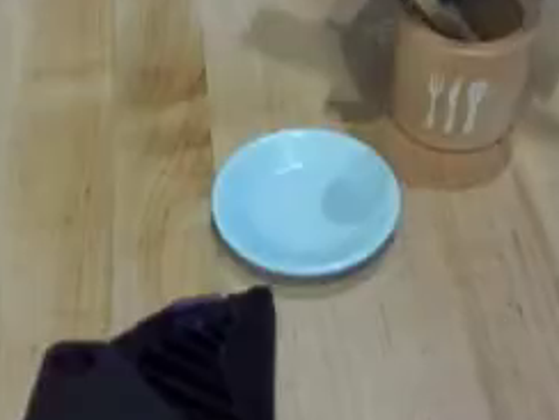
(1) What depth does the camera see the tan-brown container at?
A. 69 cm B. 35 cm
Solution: B
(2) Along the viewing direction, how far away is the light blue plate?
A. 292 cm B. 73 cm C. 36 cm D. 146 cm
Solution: C
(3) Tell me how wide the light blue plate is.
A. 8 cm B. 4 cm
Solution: A
